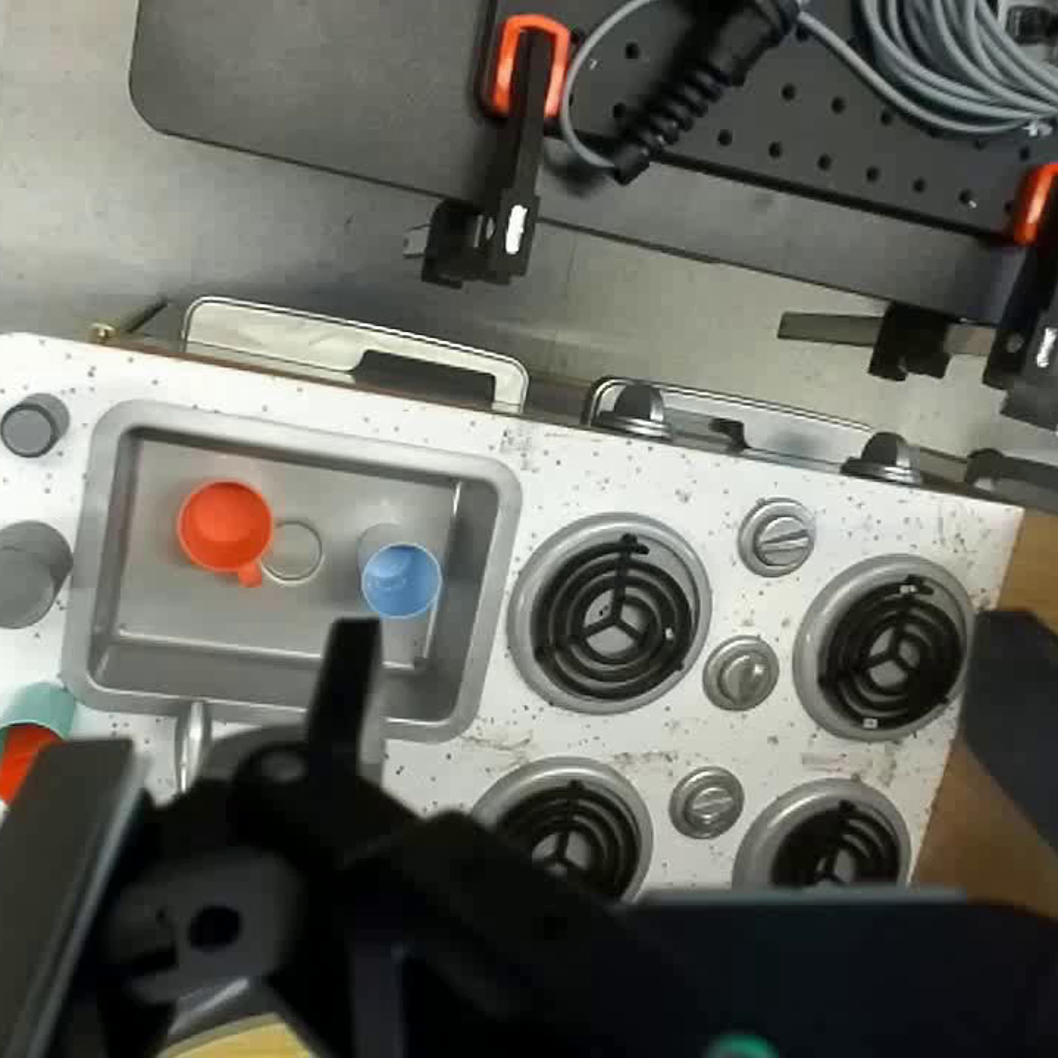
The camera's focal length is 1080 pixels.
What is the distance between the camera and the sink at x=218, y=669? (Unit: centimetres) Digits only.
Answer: 67.7
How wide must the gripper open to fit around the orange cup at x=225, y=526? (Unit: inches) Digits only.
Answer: 2.2
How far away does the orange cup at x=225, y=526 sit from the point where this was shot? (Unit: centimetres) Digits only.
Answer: 64.3
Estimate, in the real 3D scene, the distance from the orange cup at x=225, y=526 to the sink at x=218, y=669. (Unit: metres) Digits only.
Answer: 0.096
